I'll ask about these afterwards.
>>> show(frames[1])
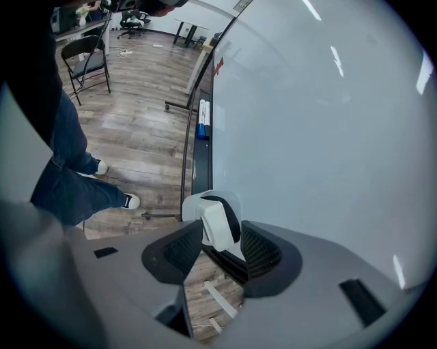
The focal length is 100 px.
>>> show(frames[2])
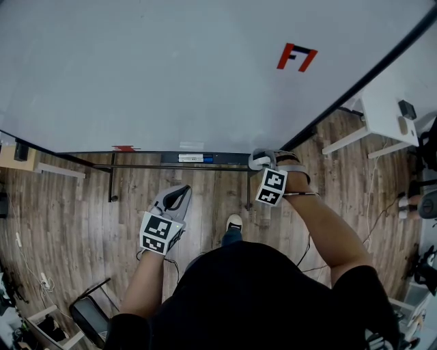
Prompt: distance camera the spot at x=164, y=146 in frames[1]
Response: 102.2 centimetres

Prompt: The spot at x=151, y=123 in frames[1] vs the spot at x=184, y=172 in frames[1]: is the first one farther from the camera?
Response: yes

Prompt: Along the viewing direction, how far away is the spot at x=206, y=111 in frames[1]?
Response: 28.0 centimetres

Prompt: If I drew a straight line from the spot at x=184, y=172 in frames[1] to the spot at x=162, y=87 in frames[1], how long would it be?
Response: 143.3 centimetres

